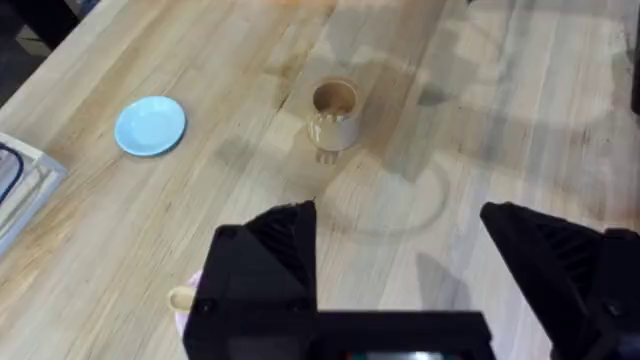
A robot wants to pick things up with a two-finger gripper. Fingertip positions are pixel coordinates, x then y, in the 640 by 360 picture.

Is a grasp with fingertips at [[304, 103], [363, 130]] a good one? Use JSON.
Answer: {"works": true}

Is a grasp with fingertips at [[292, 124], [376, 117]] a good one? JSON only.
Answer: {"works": true}

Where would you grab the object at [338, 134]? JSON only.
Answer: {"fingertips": [[298, 114], [370, 116]]}

